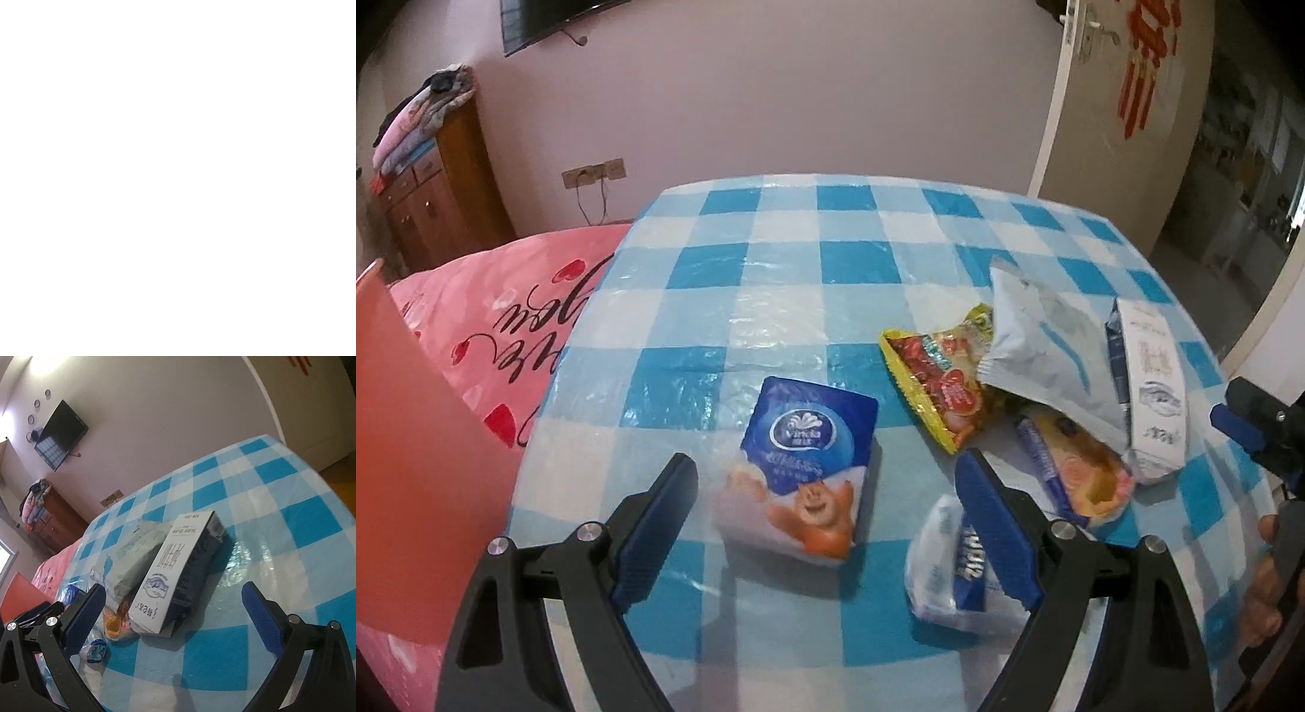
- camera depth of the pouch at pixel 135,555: 21.1 cm
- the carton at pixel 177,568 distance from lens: 15.2 cm
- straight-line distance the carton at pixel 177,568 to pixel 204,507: 12.3 cm
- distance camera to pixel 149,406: 101.2 cm
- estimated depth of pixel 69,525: 185.1 cm
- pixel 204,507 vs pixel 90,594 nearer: pixel 90,594
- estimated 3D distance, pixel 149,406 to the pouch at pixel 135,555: 129.4 cm
